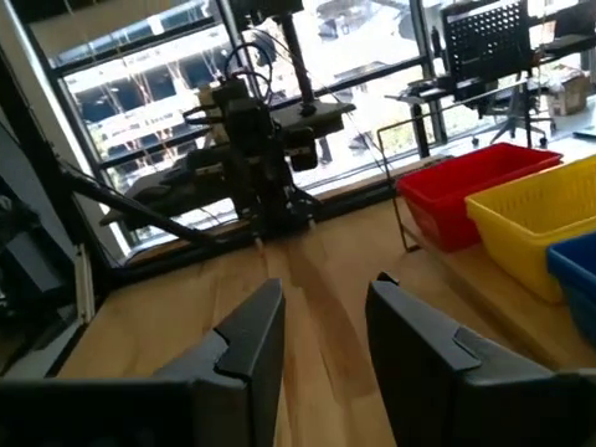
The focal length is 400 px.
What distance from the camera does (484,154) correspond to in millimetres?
522

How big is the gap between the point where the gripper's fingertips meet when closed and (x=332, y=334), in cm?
36.2

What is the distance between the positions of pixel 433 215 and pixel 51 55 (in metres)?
3.970

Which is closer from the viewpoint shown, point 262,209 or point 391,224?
point 391,224

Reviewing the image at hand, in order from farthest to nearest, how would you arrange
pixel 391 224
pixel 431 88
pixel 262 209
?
pixel 431 88 > pixel 262 209 > pixel 391 224

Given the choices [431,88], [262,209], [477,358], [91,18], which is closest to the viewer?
[477,358]

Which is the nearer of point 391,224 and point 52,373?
point 52,373

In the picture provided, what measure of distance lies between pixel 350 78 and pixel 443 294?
3360 millimetres

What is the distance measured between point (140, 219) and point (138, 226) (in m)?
0.025

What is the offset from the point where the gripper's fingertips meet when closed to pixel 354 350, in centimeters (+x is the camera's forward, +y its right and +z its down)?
(31.0, 5.1, 11.4)

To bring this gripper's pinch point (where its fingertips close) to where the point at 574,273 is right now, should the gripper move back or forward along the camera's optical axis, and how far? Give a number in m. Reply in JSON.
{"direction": "forward", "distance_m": 0.147}

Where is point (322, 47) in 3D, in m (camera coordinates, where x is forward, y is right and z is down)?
(3.525, 0.211, -1.540)

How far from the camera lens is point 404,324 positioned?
7.9 cm

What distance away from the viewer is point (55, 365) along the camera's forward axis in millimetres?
570

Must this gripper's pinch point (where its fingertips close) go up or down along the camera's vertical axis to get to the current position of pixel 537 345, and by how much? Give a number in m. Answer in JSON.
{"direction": "down", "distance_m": 0.074}

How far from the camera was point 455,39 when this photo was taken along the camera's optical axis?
2.455 m

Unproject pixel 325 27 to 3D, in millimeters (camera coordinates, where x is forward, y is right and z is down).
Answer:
(3503, 242, -1704)

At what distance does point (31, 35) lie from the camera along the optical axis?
3318 mm

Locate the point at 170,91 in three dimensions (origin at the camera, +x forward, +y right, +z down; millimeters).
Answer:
(3431, -1098, -1140)

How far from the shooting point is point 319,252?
0.663m

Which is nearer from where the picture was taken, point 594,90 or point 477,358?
point 477,358

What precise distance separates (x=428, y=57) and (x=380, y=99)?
577mm

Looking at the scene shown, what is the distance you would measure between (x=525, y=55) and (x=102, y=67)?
3202mm

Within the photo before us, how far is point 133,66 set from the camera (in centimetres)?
337.0

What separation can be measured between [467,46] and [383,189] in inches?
83.57

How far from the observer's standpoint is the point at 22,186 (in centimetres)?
275.5

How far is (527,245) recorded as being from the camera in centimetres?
30.7
